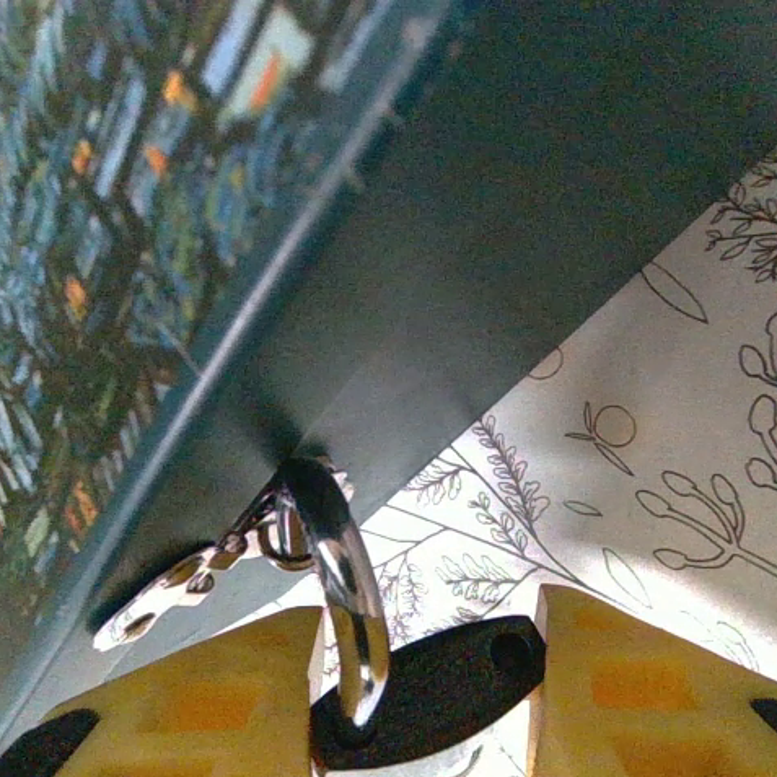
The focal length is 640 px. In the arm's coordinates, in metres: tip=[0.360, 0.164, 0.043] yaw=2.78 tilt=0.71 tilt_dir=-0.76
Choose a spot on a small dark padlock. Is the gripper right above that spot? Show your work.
Small dark padlock: at (440, 684)
Where the gripper would land: (522, 559)
Gap right in the image: about 0.012 m, after correcting for the viewing angle (in raw pixels, the point is left of the landing spot)
Gap up in the image: about 0.002 m
Image right, in the arm's axes = (cos(yaw), sin(yaw)) = (cos(2.78), sin(2.78)) = (-0.935, 0.354)
Image up, in the arm's axes = (-sin(yaw), cos(yaw)) = (-0.354, -0.935)
Move = gap right * image right + gap up * image up = 0.012 * (-0.935, 0.354) + 0.002 * (-0.354, -0.935) = (-0.012, 0.002) m
New position = tip + move = (0.360, 0.164) + (-0.012, 0.002) = (0.348, 0.166) m
Length of the move = sqrt((-0.012)^2 + 0.002^2) = 0.012 m
Lined up (within 0.02 m)? 0.012 < 0.02, so yes
